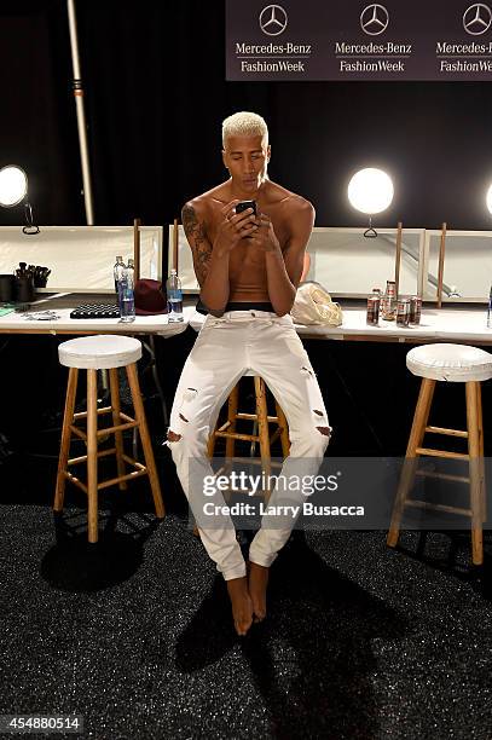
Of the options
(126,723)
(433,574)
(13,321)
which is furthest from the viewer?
(13,321)

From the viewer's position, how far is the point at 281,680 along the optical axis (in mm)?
1887

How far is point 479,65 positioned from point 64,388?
320 cm

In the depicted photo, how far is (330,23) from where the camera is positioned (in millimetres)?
3434

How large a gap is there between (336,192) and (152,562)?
2358 millimetres

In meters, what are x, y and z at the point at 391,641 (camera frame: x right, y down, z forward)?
(0.48, 0.90, 2.05)

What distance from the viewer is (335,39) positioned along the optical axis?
11.3 feet

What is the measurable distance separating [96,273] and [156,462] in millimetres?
1180

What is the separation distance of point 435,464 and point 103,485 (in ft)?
5.60

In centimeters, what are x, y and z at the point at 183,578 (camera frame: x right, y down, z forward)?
(-24, 80, 238)

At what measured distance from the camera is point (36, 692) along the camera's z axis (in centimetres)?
184

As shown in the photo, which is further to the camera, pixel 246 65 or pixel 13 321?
pixel 246 65

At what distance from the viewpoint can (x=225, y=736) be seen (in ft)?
5.59

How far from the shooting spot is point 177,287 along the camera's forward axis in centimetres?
312

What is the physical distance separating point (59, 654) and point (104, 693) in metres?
0.23

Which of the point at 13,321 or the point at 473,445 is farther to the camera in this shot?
the point at 13,321

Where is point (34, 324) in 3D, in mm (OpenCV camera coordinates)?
(-993, -213, 2922)

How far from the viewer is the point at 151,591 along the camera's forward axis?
2.30 m

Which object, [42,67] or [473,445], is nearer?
[473,445]

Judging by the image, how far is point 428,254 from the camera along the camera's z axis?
3.47 meters

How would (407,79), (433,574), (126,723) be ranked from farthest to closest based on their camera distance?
1. (407,79)
2. (433,574)
3. (126,723)

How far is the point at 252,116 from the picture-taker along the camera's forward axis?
2.34 metres

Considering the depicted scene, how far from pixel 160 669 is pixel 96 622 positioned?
33 centimetres
